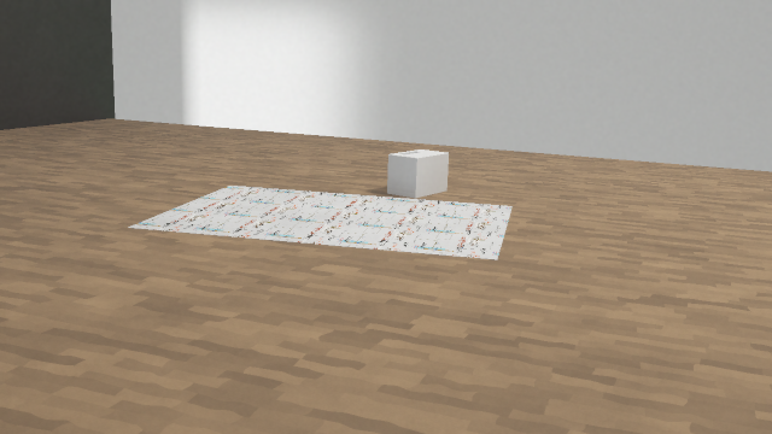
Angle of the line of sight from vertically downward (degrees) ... 78°
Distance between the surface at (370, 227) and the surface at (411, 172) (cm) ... 14.9 centimetres
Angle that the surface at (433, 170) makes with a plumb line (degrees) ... 0°
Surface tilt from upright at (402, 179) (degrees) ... 0°
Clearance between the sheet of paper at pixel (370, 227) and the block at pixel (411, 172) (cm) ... 0.5 centimetres
